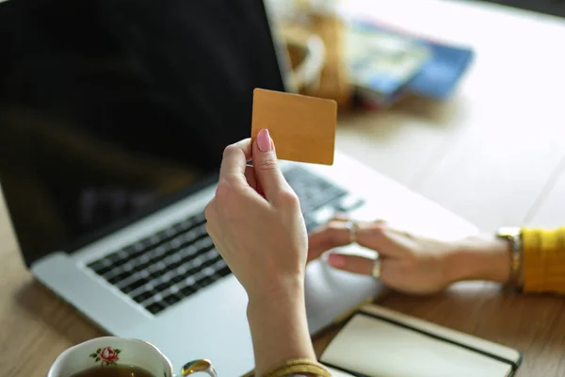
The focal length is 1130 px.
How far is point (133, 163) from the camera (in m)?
1.19
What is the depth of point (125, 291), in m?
1.10
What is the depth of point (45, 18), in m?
1.10
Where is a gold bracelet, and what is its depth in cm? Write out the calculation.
Position in the image: (514, 253)
Edges: (510, 227), (517, 287)
Size in the image = √((517 − 510)² + (287 − 227)²) = 60 px
Physical size ≈ 6.0 cm
Depth = focal length × physical size / size in the image = 1130 × 6.0 / 60 = 113.0 cm
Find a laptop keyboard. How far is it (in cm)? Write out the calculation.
Position in the image: (197, 252)
Edges: (114, 286), (342, 189)
Size in the image = √((342 − 114)² + (286 − 189)²) = 248 px
Physical size ≈ 24.8 cm
Depth = focal length × physical size / size in the image = 1130 × 24.8 / 248 = 113.0 cm
